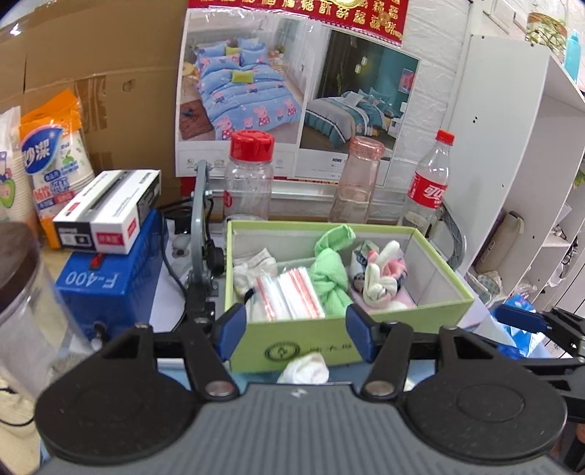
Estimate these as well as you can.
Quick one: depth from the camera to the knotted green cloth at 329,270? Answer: 329 millimetres
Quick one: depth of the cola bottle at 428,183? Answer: 390 millimetres
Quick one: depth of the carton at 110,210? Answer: 240 millimetres
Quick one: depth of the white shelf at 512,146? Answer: 336 millimetres
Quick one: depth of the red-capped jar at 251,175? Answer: 323 millimetres
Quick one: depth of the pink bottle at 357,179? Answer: 380 millimetres
